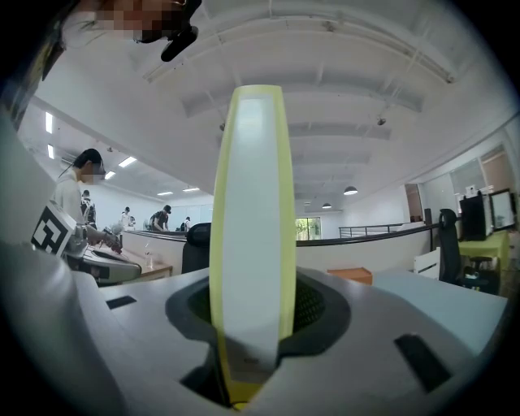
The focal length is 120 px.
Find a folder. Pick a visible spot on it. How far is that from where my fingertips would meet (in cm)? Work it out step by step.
Where the fingertips would meet: at (252, 263), depth ~ 10.7 cm
Folder: at (250, 244), depth ~ 6.4 cm
Ahead = object depth - fingertip depth = 6.4 - 10.7 = -4.3 cm
Right of the fingertips ~ 0.2 cm
Down from the fingertips ~ -3.2 cm
Distance = sqrt(ahead**2 + right**2 + down**2) = sqrt((-4.3)**2 + 0.2**2 + (-3.2)**2) = 5.4 cm
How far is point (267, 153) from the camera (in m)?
0.078
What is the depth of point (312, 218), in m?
5.832
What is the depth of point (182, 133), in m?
2.302
